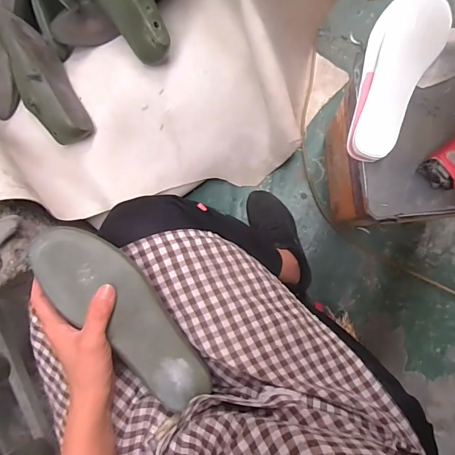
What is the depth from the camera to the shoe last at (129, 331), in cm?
41.2
